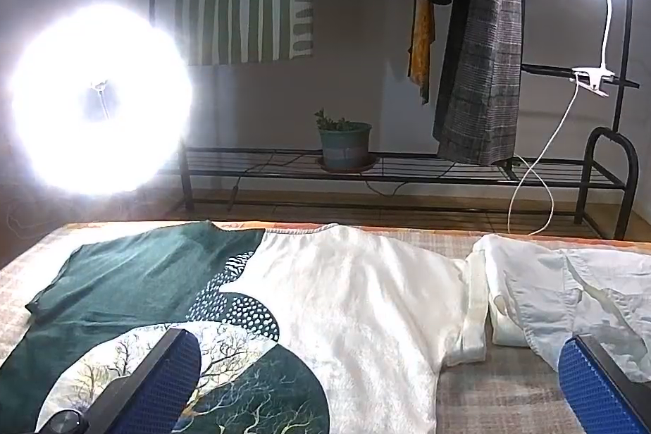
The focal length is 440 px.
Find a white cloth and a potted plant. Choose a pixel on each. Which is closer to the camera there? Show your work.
White cloth: at (633, 302), depth: about 42.9 cm
Potted plant: at (343, 137), depth: about 115.9 cm
Depths: 42.9 < 115.9
Closer to the camera: white cloth
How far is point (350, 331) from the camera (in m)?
0.434
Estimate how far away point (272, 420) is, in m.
0.321
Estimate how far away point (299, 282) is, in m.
0.512
